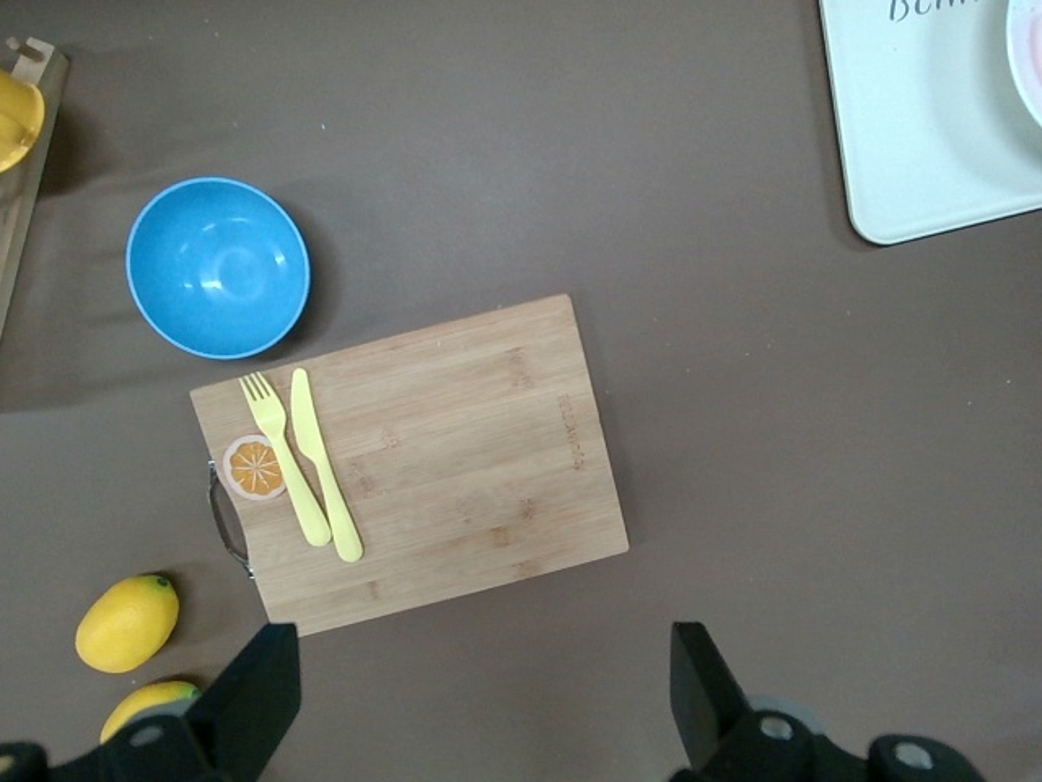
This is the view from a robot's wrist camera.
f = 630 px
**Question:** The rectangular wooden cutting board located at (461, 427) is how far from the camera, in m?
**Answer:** 0.546 meters.

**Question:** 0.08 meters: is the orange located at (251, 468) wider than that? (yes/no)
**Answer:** No.

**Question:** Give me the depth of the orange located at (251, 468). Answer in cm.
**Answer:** 53.7 centimeters.

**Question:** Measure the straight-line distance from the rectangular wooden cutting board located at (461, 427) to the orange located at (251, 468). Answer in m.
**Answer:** 0.182 meters.

